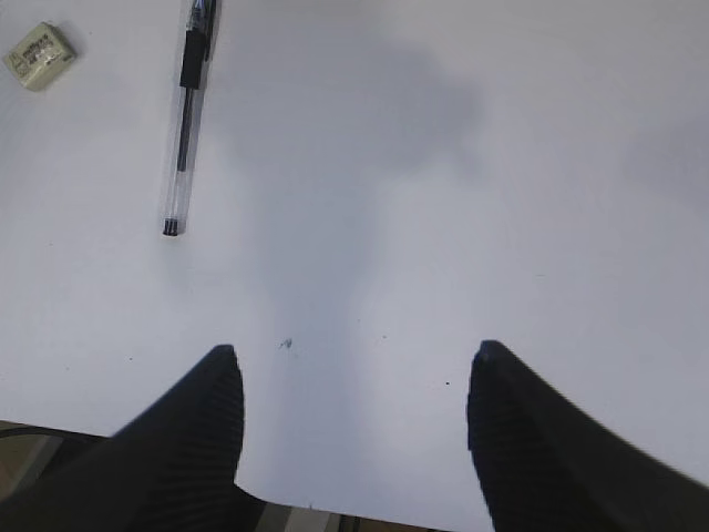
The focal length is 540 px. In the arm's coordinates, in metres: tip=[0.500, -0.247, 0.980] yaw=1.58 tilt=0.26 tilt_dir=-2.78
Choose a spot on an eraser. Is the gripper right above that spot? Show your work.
Eraser: at (39, 53)
Where the gripper would land: (375, 228)
Error right in the picture ≈ -0.183 m
Error up in the picture ≈ 0.095 m
Picture right, in the arm's axes = (cos(yaw), sin(yaw)) = (cos(1.58), sin(1.58)) = (-0.009, 1.000)
Picture up, in the arm's axes = (-sin(yaw), cos(yaw)) = (-1.000, -0.009)
Move = error right × picture right + error up × picture up = -0.183 × (-0.009, 1.000) + 0.095 × (-1.000, -0.009) = (-0.093, -0.184) m
Goal = tip + move = (0.500, -0.247) + (-0.093, -0.184) = (0.407, -0.431) m
Distance to move = √((-0.093)² + (-0.184)²) = 0.206 m
Lined up (within 0.02 m)? 0.206 ≥ 0.02, so no
